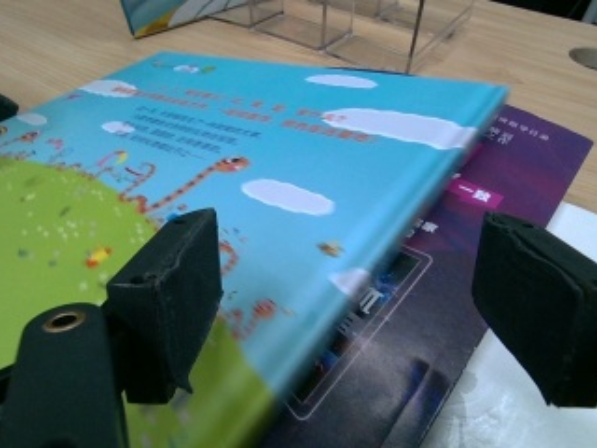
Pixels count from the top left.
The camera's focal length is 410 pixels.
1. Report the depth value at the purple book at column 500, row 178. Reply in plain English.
Roughly 6.8 inches.
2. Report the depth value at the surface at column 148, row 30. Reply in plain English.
Roughly 14.8 inches.
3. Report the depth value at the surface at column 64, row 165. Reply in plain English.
Roughly 7.7 inches.
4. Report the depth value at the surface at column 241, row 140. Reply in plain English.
Roughly 7.4 inches.
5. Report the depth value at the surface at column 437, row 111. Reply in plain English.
Roughly 7.2 inches.
